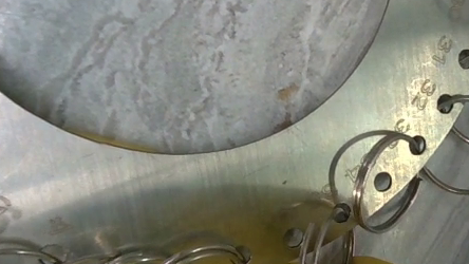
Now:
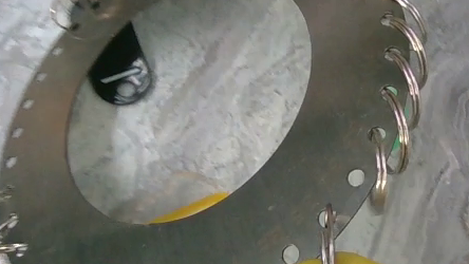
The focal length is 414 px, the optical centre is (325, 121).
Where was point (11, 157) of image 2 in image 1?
out of view
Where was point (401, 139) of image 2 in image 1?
moved
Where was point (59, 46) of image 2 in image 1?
out of view
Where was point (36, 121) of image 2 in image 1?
out of view
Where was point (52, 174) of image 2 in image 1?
out of view
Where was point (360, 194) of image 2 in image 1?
moved
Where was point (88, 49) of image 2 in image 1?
out of view
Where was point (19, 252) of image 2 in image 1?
out of view
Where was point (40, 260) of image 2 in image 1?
out of view
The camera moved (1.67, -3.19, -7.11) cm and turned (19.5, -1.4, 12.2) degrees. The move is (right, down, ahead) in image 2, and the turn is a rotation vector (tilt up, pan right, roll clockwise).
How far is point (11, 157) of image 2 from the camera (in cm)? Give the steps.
Same point in image 1: out of view, so can't triangulate
Estimated depth ≈ 14.2 cm
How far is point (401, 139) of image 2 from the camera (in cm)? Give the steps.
Same point in image 1: it moved, so can't triangulate
Estimated depth ≈ 11.1 cm
